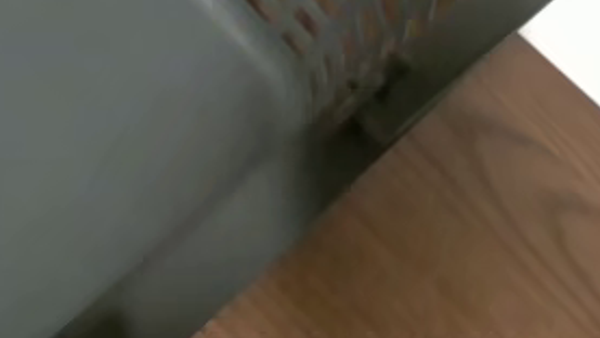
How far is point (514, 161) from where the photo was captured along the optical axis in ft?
1.636

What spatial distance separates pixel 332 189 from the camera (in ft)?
0.474

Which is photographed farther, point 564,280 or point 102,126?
point 564,280

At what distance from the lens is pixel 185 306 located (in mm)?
132

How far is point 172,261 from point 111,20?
302 millimetres

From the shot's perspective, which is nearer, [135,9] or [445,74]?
[445,74]

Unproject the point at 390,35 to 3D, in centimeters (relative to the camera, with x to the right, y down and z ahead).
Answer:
(4.4, -6.3, 33.3)

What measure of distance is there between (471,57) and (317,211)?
0.180 feet

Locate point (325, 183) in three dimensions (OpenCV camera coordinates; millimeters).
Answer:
(6, 3, 145)

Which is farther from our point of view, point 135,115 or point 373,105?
point 135,115

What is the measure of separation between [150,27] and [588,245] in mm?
332

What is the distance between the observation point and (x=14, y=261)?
356 millimetres

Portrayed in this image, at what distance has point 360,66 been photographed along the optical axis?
14.29 inches

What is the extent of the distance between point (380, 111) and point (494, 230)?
1.142 ft

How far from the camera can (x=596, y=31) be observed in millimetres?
494

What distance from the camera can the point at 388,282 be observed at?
44.3 centimetres

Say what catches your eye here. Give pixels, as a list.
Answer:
- grey mesh basket [89, 37]

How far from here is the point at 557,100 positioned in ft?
1.732
